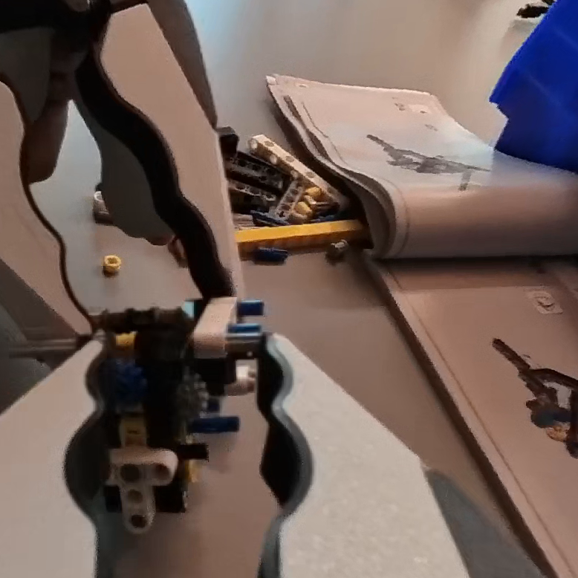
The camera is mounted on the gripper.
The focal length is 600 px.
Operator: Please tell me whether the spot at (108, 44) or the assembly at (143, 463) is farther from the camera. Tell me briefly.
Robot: the spot at (108, 44)
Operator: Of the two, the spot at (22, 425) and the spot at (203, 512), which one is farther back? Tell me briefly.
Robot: The spot at (203, 512).
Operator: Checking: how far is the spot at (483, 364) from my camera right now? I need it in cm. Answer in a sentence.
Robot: It's about 28.9 cm away.
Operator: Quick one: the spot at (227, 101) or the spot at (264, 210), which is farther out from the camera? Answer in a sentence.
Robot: My answer is the spot at (227, 101).
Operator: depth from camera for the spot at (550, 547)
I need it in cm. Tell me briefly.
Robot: Around 22.6 cm.
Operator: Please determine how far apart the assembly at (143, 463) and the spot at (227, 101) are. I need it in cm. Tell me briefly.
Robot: roughly 30.2 cm
